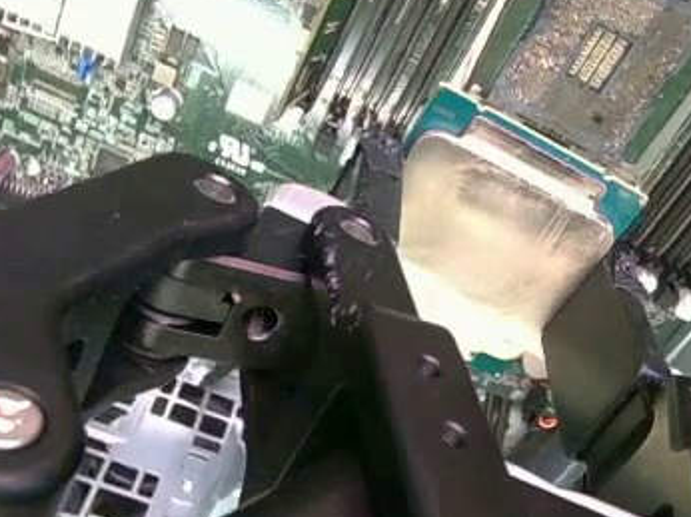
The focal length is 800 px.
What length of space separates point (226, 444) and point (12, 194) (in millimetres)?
128

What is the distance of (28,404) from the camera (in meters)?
0.065

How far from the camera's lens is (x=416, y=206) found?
0.469 ft

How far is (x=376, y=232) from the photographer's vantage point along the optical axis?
0.115 meters

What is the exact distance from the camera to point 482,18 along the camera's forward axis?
24.7 cm

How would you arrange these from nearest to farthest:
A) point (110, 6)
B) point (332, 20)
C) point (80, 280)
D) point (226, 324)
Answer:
point (80, 280), point (226, 324), point (332, 20), point (110, 6)

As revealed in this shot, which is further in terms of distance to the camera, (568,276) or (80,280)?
(568,276)

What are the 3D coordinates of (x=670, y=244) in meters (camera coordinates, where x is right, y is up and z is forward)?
(0.120, 0.005, 0.282)

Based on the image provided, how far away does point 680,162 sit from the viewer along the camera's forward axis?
0.864 feet

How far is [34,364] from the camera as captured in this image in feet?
0.227

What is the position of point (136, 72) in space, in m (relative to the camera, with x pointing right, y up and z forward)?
(-0.068, 0.061, 0.274)

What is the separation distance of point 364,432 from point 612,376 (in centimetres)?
6.3

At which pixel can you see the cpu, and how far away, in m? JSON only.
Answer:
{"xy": [500, 220], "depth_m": 0.142}

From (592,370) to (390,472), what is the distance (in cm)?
7.2

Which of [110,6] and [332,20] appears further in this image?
[110,6]

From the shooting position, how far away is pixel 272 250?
11.1 cm

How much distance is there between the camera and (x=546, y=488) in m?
0.087

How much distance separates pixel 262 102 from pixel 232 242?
0.178m
